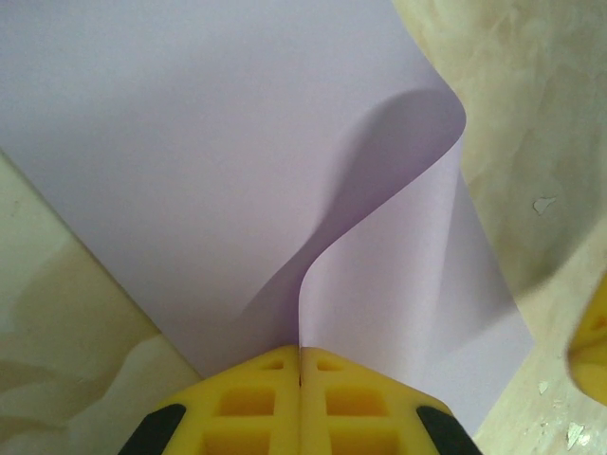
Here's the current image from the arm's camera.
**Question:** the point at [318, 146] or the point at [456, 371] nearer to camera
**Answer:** The point at [318, 146]

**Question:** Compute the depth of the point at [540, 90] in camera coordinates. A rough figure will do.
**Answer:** 14 cm

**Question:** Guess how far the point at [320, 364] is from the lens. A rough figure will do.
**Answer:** 8 cm

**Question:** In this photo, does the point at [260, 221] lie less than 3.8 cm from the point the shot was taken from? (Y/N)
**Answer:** N

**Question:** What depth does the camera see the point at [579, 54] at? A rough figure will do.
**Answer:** 15 cm

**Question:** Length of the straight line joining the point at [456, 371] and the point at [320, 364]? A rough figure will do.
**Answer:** 7 cm

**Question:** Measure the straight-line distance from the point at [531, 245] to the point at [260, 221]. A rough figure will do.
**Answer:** 12 cm

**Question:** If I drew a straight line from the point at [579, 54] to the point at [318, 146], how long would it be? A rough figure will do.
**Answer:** 14 cm

